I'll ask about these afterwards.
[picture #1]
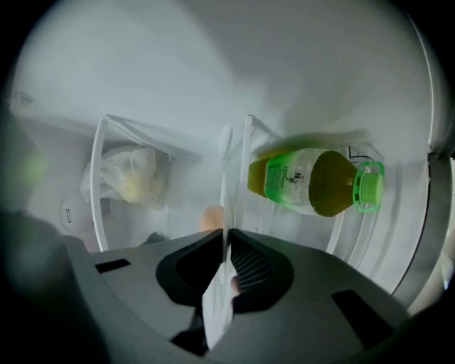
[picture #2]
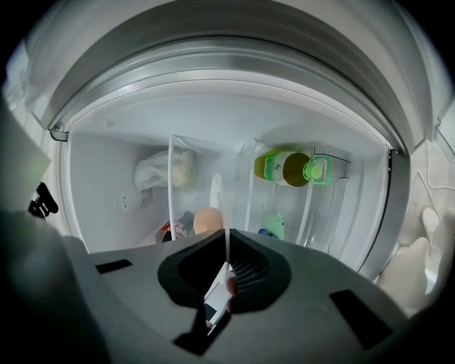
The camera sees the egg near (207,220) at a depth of 5.4 inches.
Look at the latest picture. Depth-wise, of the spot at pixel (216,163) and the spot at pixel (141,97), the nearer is the spot at pixel (141,97).
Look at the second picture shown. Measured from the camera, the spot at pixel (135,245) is 12.4 inches away.
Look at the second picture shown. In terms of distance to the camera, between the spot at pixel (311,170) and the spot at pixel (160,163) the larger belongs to the spot at pixel (160,163).
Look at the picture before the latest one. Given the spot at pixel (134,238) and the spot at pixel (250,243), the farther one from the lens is the spot at pixel (134,238).
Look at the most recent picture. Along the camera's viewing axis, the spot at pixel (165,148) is 14.5 inches out.
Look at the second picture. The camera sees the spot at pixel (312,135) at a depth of 6.7 inches.
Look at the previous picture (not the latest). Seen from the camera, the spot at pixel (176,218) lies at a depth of 14.7 inches.
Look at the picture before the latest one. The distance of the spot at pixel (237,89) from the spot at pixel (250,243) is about 4.9 inches.
